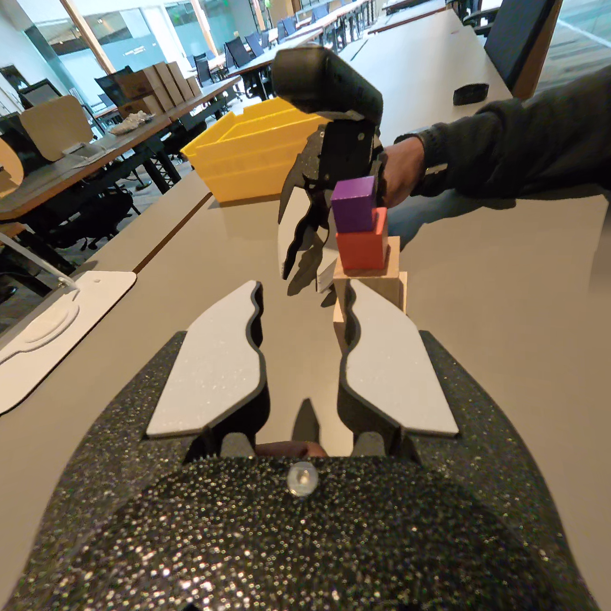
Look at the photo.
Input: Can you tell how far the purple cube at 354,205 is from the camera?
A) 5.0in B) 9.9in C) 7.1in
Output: A
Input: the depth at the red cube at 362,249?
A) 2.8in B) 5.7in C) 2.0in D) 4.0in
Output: B
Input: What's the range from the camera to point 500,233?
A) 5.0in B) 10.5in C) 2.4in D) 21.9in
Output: B
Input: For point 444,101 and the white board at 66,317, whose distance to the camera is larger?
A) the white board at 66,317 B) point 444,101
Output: B
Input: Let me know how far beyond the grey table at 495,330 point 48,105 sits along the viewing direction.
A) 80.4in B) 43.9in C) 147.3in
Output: B
